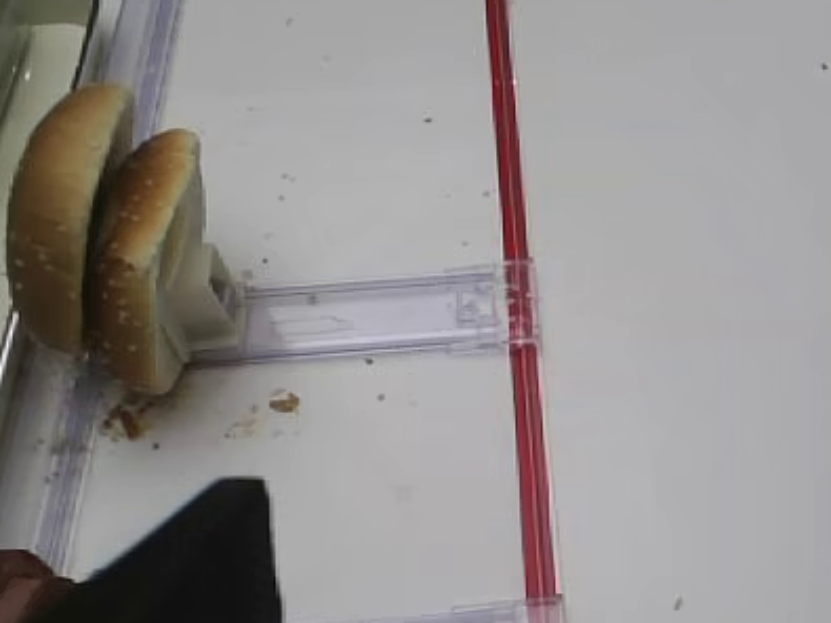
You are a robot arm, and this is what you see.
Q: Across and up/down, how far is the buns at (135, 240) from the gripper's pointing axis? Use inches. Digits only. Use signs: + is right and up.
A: -5.2, -1.4
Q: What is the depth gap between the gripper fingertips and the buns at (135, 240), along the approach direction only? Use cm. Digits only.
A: 20.7
